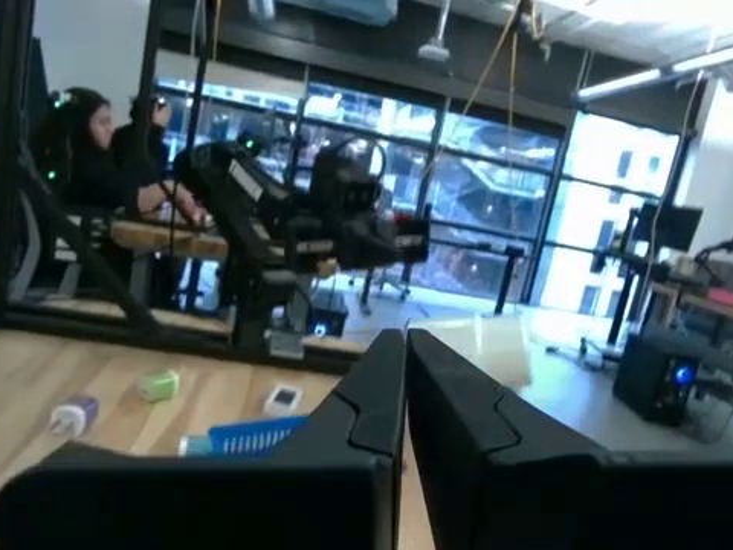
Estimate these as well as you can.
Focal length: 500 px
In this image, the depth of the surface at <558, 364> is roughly 3.84 meters.
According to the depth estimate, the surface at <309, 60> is 4.01 meters from the camera.
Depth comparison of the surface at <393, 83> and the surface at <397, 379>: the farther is the surface at <393, 83>.
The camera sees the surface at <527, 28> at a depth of 4.13 meters.
